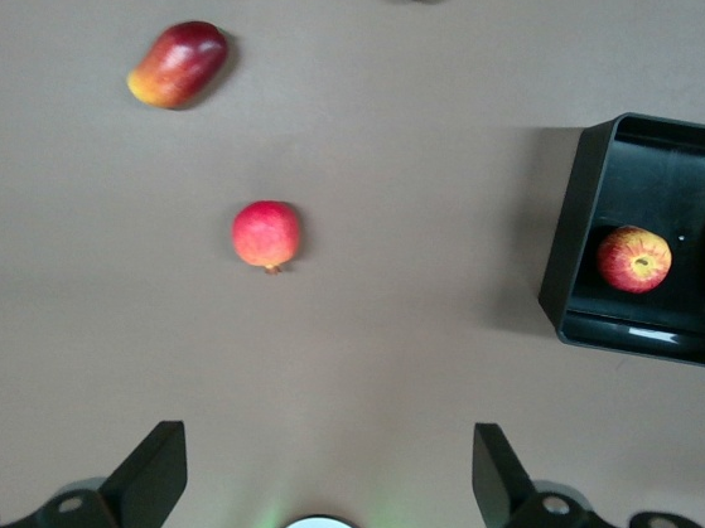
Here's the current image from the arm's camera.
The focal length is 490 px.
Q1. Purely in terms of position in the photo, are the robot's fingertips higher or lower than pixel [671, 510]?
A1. higher

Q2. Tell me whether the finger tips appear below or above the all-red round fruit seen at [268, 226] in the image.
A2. below

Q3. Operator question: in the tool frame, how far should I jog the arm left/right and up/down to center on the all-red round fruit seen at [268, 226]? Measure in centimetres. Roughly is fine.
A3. 9 cm to the left, then 7 cm up

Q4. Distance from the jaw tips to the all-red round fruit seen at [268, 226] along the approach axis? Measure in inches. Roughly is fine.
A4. 15 in

